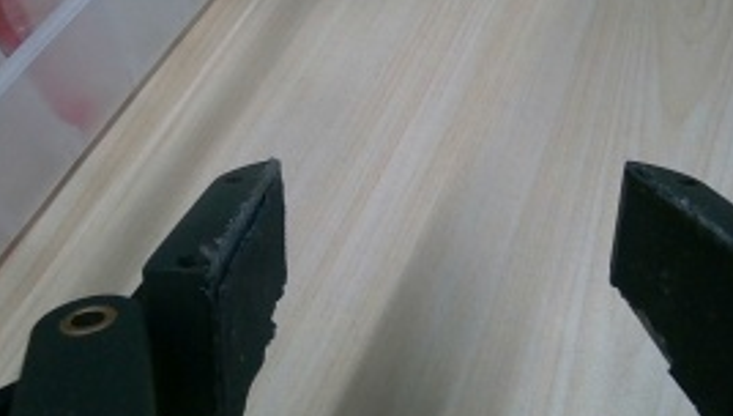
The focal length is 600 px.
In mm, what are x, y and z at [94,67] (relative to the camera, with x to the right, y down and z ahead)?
(-66, -34, 145)

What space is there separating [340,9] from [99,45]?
0.083 meters

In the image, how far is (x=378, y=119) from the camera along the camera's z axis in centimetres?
18.1

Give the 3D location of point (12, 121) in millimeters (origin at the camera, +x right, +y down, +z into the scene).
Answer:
(-73, -18, 126)

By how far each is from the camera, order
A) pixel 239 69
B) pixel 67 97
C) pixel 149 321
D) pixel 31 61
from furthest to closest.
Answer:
pixel 239 69
pixel 67 97
pixel 31 61
pixel 149 321

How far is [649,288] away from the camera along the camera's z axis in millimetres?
91

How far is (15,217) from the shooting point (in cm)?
14.7

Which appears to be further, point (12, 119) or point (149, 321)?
point (12, 119)

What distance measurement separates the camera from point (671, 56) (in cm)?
19.9

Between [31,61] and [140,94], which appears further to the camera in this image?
[140,94]

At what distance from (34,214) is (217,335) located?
0.387 ft

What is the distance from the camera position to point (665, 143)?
0.184 meters

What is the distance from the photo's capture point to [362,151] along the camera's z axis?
0.577 ft

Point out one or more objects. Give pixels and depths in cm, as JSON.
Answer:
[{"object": "tray wall", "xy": [25, 72], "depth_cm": 12.2}]

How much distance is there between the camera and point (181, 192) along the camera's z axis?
167 millimetres

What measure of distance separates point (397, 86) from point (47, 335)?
0.456 ft

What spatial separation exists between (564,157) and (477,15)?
6.1 cm

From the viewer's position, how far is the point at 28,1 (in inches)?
5.55
